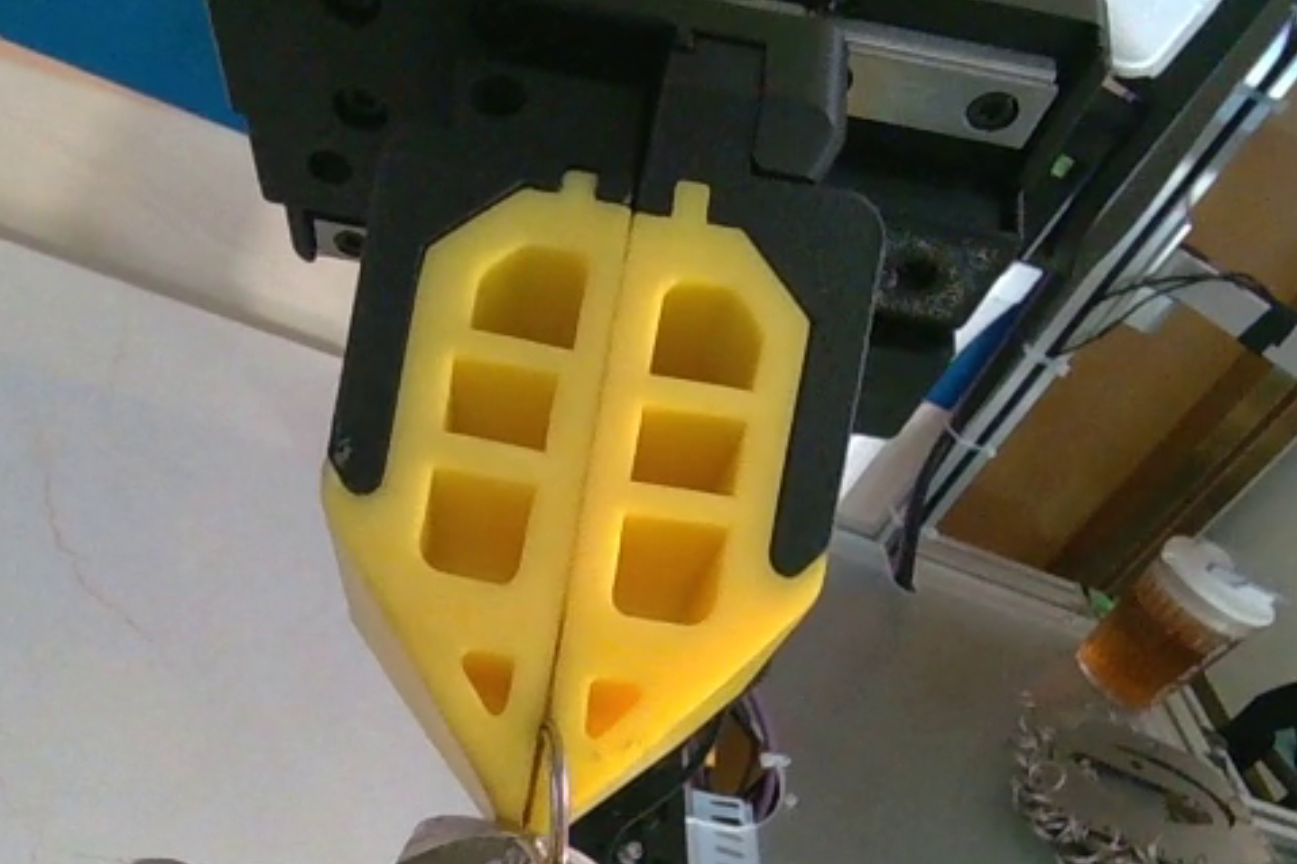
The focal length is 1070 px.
Operator: Please, the length of the cup @ (x=1190, y=605) (mm)?
Robot: 138 mm
